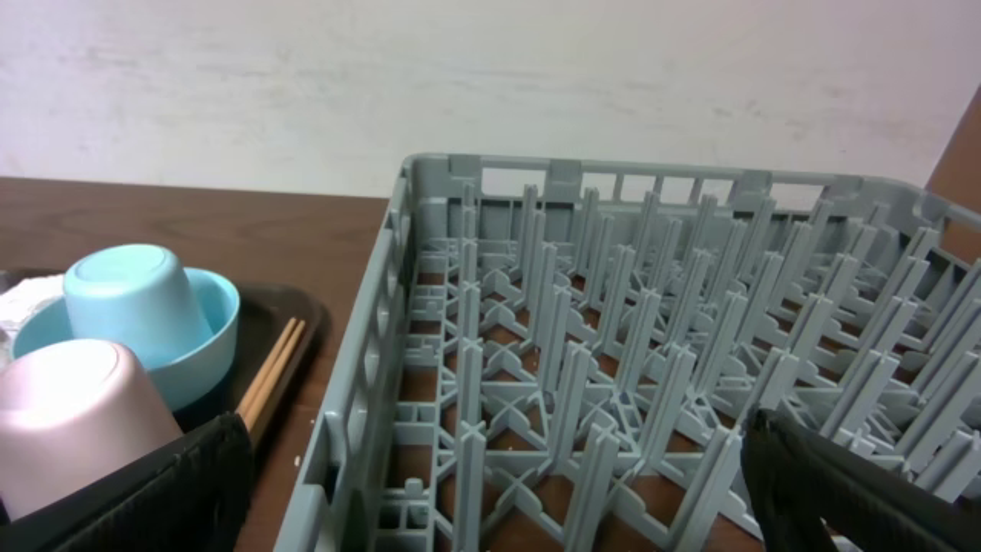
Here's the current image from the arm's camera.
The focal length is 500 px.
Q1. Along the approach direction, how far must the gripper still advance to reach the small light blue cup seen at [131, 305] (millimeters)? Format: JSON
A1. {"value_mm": 162}

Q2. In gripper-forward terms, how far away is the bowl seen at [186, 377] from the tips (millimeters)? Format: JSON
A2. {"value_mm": 161}

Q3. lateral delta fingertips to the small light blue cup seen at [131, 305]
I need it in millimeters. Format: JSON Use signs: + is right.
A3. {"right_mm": -193}

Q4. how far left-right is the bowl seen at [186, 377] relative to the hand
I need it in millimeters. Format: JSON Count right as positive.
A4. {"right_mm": -174}

